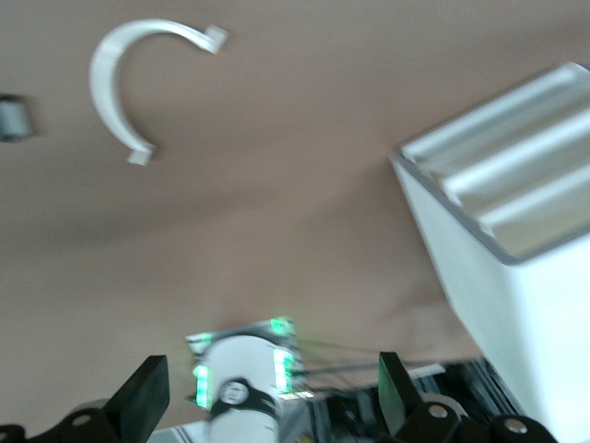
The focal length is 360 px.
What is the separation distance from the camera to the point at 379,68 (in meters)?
0.464

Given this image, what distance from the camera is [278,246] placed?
0.585 meters

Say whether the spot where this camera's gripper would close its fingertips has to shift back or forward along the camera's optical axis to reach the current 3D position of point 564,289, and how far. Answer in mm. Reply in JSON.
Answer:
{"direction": "forward", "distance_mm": 133}

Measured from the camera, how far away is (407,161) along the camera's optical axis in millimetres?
488

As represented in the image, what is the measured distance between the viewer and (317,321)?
0.683 meters

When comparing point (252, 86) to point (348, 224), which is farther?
point (348, 224)

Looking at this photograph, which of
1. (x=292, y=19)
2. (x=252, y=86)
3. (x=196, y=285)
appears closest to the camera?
(x=292, y=19)

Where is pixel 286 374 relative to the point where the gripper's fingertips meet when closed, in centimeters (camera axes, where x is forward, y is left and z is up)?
(55.5, 1.3, -23.8)

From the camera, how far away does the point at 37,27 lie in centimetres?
39.7

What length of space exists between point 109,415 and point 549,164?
45.2 centimetres

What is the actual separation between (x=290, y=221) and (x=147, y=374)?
43.9cm

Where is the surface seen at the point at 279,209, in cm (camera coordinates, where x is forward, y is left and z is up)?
(55.1, 2.8, 2.4)

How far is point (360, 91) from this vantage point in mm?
475

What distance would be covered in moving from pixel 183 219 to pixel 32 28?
11.14 inches

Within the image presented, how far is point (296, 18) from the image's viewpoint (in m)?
0.424

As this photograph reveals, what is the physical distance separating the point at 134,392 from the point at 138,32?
0.419 meters

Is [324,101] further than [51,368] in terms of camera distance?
No

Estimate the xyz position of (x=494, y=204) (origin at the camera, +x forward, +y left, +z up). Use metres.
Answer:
(0.352, -0.195, 0.021)

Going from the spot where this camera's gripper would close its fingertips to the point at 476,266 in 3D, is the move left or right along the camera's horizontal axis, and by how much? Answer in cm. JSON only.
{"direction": "right", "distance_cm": 19.6}

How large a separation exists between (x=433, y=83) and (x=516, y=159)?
165 millimetres

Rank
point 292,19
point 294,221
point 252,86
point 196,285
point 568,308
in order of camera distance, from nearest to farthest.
point 568,308 < point 292,19 < point 252,86 < point 294,221 < point 196,285

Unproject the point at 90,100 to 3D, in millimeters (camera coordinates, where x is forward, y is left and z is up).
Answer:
(440, 257, 156)

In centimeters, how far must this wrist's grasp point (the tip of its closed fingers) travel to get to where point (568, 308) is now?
28.7

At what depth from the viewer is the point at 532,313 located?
0.309 metres

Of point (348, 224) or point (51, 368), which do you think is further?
point (51, 368)

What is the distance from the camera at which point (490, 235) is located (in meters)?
0.322

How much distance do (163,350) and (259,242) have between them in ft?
0.979
